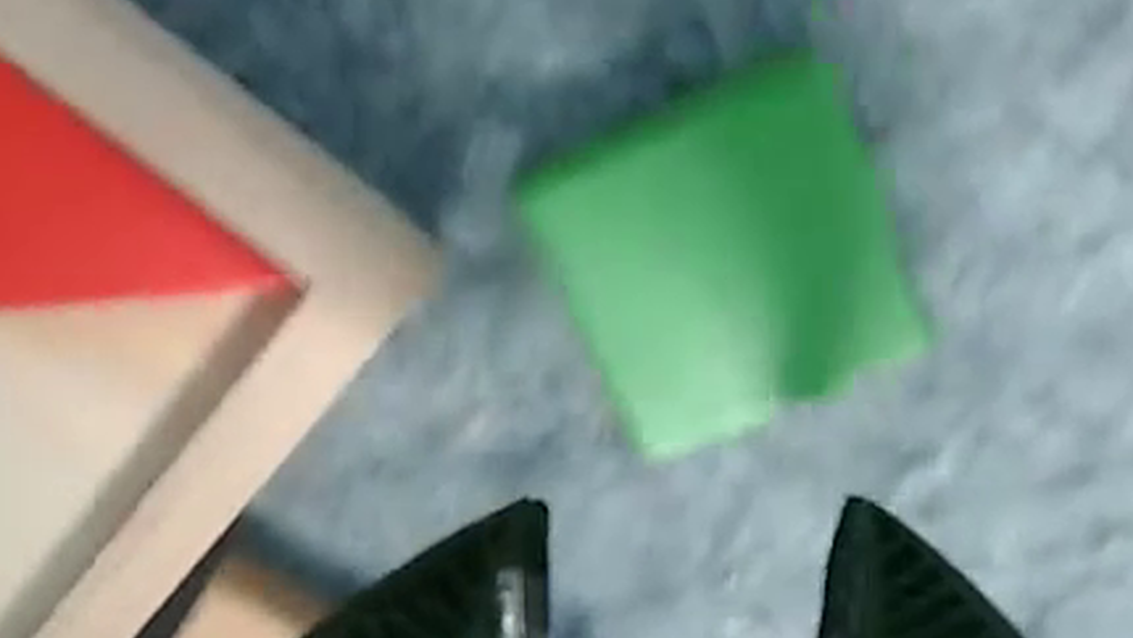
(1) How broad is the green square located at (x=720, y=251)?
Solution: roughly 3.5 centimeters
